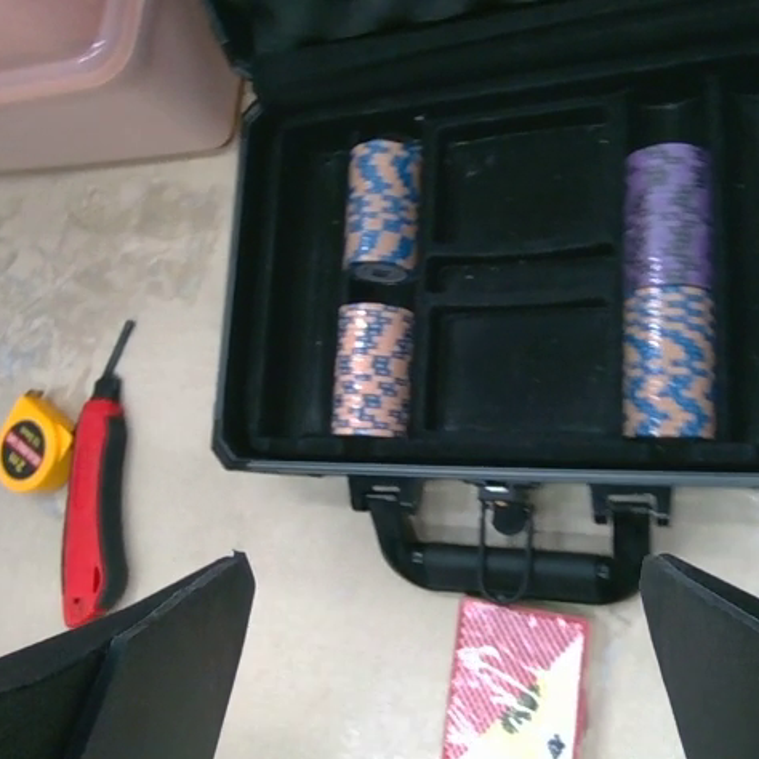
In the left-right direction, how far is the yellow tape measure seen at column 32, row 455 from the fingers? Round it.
left by 27 centimeters
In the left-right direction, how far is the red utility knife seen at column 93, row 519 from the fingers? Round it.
left by 22 centimeters
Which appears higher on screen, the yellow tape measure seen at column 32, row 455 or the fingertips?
the yellow tape measure seen at column 32, row 455
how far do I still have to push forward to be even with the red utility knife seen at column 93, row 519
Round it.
about 19 centimeters
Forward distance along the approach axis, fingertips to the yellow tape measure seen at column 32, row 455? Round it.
about 23 centimeters
